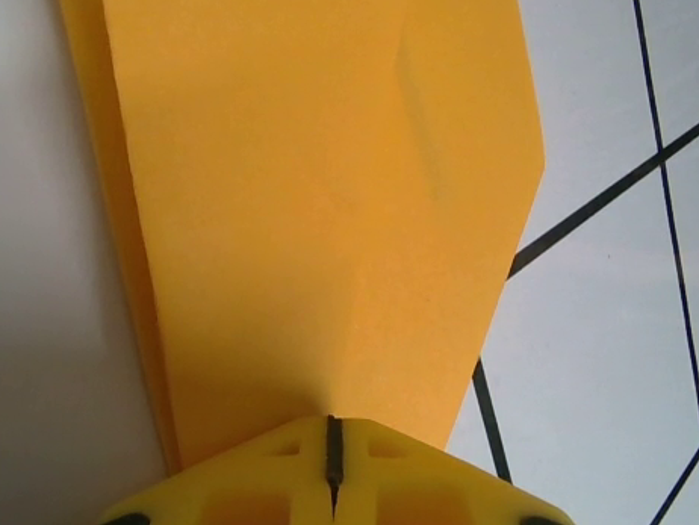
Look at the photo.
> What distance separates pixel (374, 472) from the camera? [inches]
3.0 inches
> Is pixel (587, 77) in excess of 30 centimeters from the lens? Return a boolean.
false
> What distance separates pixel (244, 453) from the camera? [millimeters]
79 millimeters
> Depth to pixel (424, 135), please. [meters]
0.110 meters
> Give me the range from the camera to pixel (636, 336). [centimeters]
17.2 centimeters
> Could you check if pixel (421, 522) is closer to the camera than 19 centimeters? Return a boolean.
true
